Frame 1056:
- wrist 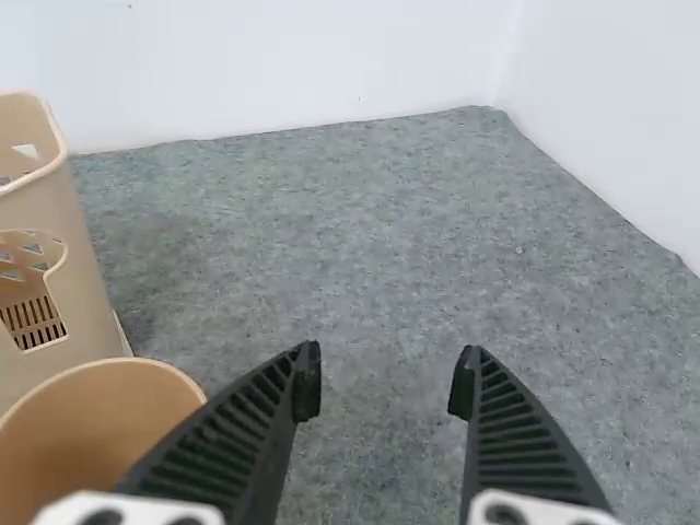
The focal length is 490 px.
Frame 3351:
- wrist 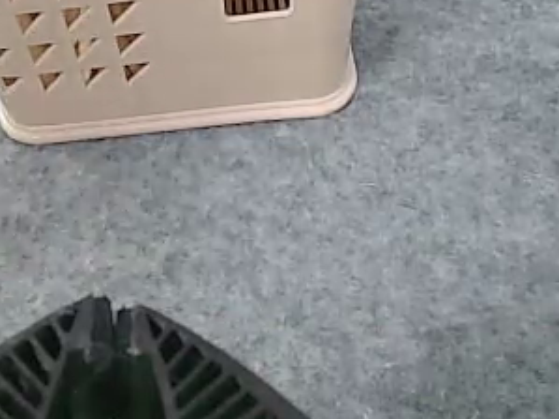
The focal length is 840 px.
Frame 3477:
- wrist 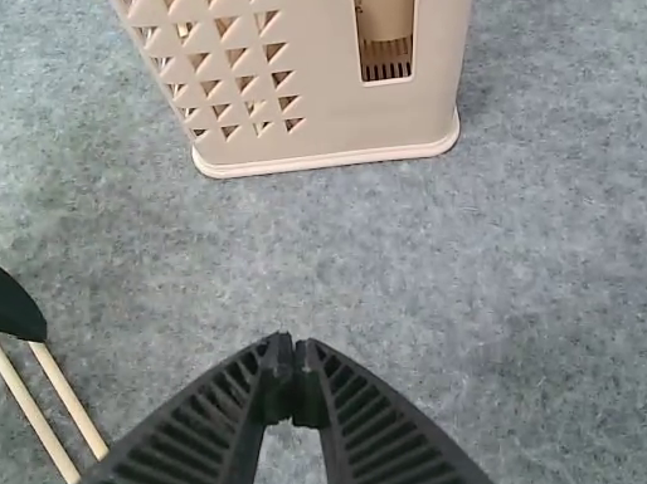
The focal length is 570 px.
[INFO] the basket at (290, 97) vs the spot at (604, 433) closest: spot at (604, 433)
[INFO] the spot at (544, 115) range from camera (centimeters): 30
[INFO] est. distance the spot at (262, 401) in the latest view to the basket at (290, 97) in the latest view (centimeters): 18
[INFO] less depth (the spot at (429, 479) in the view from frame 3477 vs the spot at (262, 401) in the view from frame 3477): spot at (429, 479) in the view from frame 3477
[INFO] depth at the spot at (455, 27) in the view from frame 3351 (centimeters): 35
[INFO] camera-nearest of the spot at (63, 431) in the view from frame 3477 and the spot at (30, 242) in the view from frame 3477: spot at (63, 431) in the view from frame 3477
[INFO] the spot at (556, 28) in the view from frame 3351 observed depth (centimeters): 35
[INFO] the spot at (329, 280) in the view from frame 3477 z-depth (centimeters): 27
